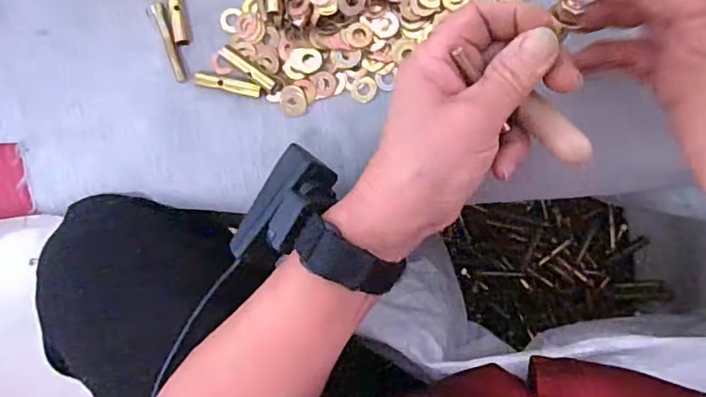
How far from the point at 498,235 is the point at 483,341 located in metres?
0.156

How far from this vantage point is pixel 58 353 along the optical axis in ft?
1.133

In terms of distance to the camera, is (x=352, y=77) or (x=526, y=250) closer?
(x=352, y=77)

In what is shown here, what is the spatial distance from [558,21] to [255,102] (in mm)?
192

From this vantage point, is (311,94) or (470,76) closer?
(470,76)

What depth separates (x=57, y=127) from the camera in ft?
1.213

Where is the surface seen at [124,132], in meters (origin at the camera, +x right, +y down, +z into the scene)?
(-0.155, -0.045, 0.367)

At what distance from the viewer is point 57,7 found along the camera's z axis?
1.213 feet

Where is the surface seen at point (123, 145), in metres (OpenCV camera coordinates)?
(-0.155, -0.036, 0.366)

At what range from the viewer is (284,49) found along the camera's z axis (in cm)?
34.5

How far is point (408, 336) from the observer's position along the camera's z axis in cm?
38.2

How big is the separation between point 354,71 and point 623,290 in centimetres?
43.3

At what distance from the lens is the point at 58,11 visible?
0.370 m

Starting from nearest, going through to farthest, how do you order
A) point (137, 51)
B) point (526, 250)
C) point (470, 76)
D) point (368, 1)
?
point (470, 76), point (368, 1), point (137, 51), point (526, 250)

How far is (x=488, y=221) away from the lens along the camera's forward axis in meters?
0.643

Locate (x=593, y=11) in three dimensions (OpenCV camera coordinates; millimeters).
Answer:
(129, -100, 289)

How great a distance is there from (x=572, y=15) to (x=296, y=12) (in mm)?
164

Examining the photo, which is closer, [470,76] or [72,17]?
[470,76]

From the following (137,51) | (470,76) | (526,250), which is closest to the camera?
(470,76)

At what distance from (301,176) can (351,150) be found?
0.191 feet

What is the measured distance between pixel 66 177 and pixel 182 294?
0.113 meters

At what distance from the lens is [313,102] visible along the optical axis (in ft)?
1.144

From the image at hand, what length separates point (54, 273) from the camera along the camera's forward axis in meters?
0.349
